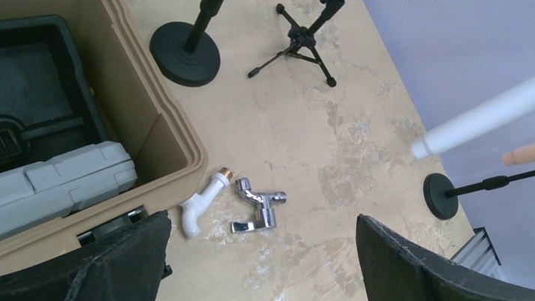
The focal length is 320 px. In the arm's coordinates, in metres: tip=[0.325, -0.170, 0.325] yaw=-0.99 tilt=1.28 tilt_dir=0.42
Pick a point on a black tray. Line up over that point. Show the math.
Black tray: pixel (24, 94)
Where the gripper would land: (150, 271)
Error right in the image ≈ -0.161 m
Error up in the image ≈ 0.162 m
Image right, in the arm's axes = (cos(yaw), sin(yaw)) = (cos(-0.99), sin(-0.99)) = (0.549, -0.836)
Image up, in the arm's axes = (-sin(yaw), cos(yaw)) = (0.836, 0.549)
Move = error right × image right + error up × image up = -0.161 × (0.549, -0.836) + 0.162 × (0.836, 0.549) = (0.047, 0.224) m
New position = tip + move = (0.325, -0.170) + (0.047, 0.224) = (0.372, 0.054) m
Length of the move = √(0.047² + 0.224²) = 0.229 m
Lined up before the move (within 0.02 m)? 0.229 ≥ 0.02, so no
